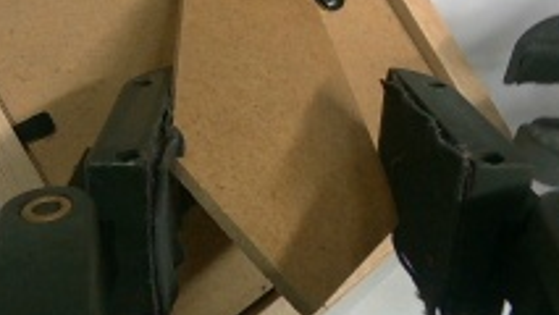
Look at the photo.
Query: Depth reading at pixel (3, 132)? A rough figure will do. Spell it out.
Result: nine centimetres
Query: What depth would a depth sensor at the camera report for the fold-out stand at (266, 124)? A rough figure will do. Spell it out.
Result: nine centimetres
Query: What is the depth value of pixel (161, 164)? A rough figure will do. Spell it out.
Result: seven centimetres
